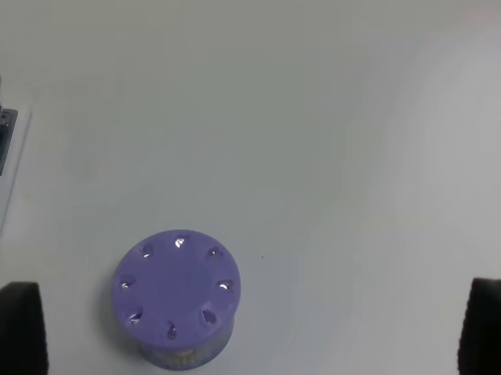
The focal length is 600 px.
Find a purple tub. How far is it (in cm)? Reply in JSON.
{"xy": [177, 297], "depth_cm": 34.7}
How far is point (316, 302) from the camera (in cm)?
40.9
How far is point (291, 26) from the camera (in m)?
0.580
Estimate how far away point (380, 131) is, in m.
0.501
